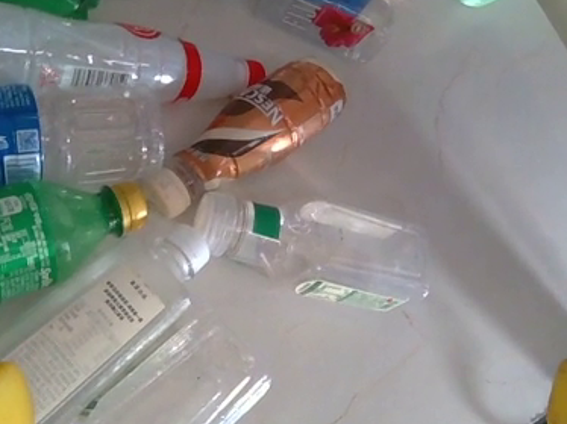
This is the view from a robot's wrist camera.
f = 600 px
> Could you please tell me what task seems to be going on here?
Possibly picking up or sorting bottles
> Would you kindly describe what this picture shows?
Several plastic bottles, including clear ones, a green one with a yellow cap and one with a brown Nescafé label, lie on their sides on a pale surface, with yellow tips visible at the lower edges of the view.
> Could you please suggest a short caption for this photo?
Assorted plastic bottles on a pale surface
> Of pixel (117, 418) and pixel (555, 289), which has the smaller depth?
That's pixel (117, 418).
